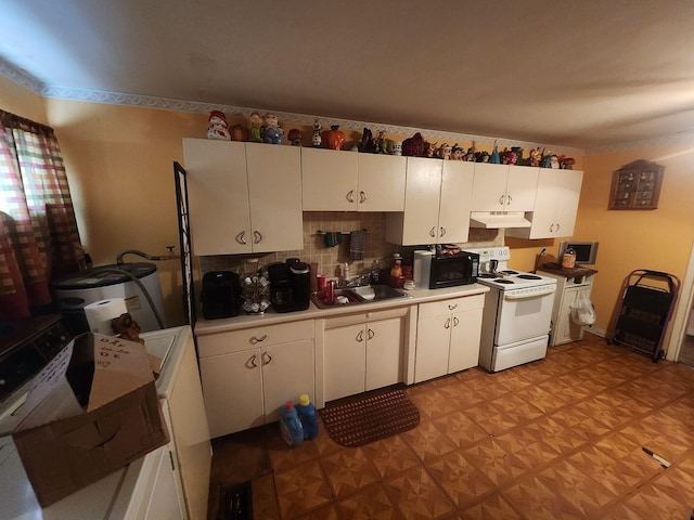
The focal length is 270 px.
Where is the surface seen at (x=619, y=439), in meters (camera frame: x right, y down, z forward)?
(1.94, 1.28, 1.89)

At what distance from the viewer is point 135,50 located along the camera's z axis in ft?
4.17

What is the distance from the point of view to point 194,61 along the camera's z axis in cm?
137

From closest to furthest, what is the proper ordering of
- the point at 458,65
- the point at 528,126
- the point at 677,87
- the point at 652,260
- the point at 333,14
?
the point at 333,14
the point at 458,65
the point at 677,87
the point at 528,126
the point at 652,260

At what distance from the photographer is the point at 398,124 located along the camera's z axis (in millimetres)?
2416

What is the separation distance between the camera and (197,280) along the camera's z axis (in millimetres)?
2088

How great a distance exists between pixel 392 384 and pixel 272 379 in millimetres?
1067

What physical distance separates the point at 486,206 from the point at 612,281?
2.18 meters

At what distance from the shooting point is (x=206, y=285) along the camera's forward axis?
5.60 ft

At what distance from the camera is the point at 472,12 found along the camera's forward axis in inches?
39.9

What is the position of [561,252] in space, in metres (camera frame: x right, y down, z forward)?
(2.81, -0.09, 3.49)

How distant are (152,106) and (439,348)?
115 inches

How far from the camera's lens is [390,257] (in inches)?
105

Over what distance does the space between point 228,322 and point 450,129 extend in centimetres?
261

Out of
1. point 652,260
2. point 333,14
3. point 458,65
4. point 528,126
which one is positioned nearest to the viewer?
point 333,14

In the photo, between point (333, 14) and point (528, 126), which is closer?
point (333, 14)

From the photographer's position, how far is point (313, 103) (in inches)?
75.5

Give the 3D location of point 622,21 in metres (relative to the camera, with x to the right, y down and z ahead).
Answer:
(1.09, -0.95, 1.05)

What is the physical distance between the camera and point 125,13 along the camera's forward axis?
1.02 m

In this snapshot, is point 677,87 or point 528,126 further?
point 528,126

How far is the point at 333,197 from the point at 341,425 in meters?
1.71

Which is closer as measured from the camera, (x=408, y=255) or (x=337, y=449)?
(x=337, y=449)

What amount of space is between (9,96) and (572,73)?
3.07 meters
